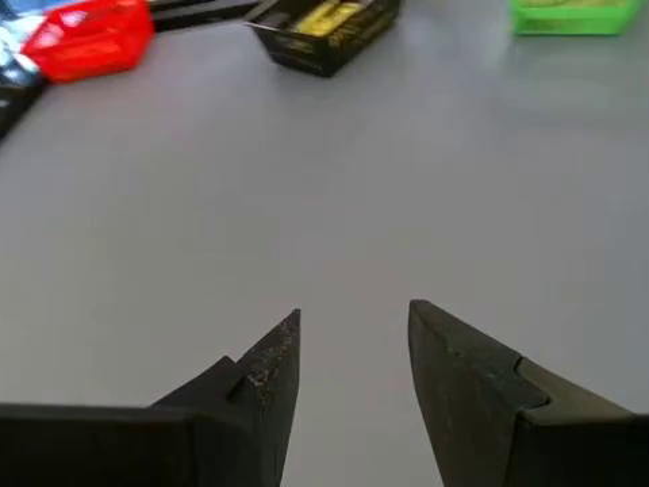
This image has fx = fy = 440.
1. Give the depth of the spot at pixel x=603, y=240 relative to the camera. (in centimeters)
It's 28 centimeters away.
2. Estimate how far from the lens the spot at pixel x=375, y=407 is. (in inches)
The spot at pixel x=375, y=407 sits about 10 inches away.
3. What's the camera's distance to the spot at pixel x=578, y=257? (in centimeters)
Roughly 28 centimeters from the viewpoint.
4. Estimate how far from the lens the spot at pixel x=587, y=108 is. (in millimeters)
Its depth is about 355 millimeters.
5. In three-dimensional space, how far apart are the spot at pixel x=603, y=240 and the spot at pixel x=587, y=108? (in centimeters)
13 centimeters
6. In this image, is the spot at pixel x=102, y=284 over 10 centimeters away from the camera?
yes
